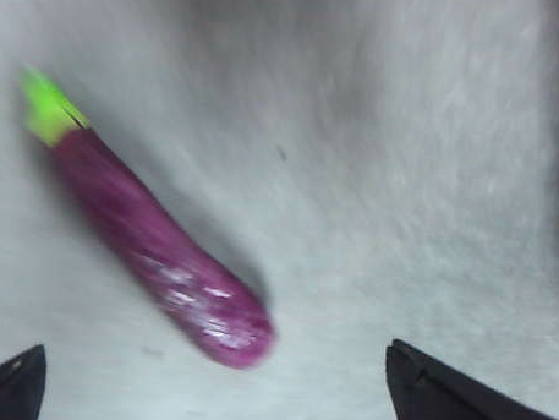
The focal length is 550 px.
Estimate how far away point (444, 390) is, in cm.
10.5
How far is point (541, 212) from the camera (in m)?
0.308
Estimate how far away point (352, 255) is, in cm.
29.6
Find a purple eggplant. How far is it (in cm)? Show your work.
Pixel: (211, 303)
Edge pixels: (29, 115), (261, 357)
Size in pixels = √((261 − 29)² + (357 − 115)²) = 335 px
Real size ≈ 15.5 cm
Depth = focal length × real size ÷ size in pixels = 550 × 15.5 ÷ 335 = 25.4 cm
